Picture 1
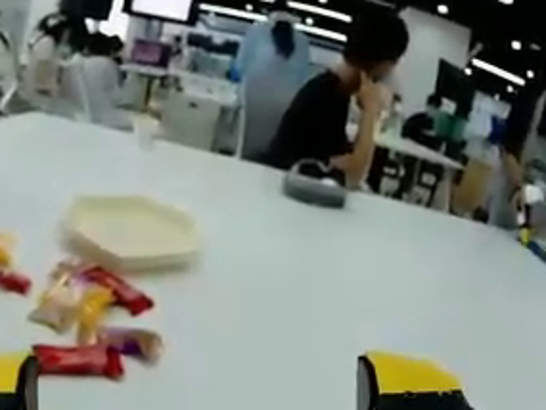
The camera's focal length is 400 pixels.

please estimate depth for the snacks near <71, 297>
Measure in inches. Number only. 15.1
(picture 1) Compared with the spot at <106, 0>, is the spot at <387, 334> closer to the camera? Yes
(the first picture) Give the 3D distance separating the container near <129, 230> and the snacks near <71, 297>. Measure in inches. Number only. 8.8
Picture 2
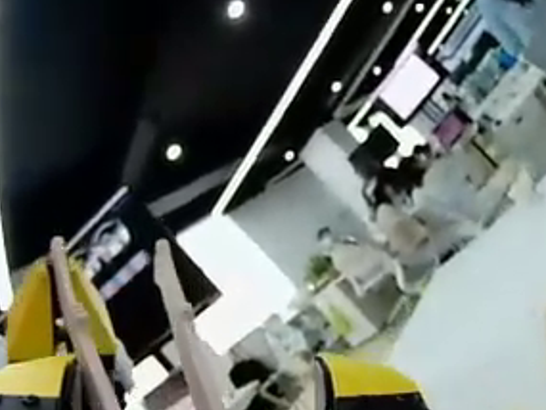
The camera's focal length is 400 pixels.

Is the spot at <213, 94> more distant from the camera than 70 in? Yes
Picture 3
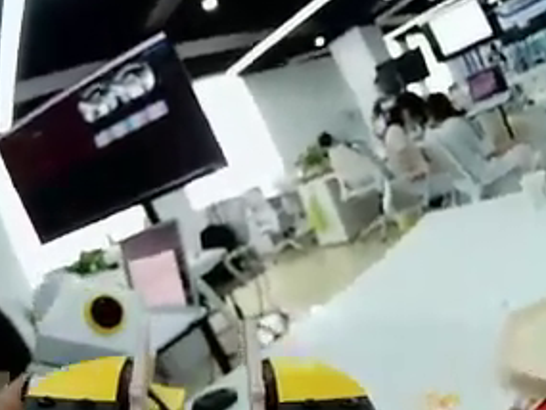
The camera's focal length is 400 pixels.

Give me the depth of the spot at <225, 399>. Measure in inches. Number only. 27.4
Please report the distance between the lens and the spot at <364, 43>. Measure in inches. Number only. 211.2
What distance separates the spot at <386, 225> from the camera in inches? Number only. 161.8
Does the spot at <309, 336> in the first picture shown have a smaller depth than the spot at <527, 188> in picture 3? Yes
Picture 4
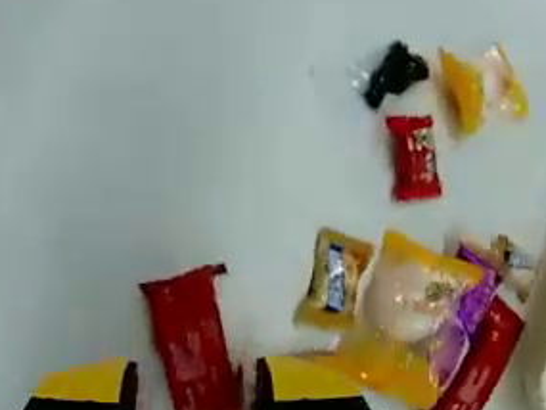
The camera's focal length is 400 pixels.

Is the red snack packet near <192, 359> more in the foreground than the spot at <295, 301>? Yes
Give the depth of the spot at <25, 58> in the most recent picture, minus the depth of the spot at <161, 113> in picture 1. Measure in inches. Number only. -106.4
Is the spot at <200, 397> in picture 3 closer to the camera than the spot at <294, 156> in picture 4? No
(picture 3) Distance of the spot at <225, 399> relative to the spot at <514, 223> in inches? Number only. 31.4
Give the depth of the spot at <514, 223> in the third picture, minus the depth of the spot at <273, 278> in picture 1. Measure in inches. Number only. 12.2
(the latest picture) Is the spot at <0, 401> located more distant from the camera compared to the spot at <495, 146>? No
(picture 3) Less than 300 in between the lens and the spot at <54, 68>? Yes
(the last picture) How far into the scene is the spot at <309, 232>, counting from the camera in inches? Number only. 7.3
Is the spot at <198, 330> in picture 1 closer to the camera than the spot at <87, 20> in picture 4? No
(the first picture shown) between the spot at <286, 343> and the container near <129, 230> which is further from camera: container near <129, 230>
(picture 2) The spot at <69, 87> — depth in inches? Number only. 93.7
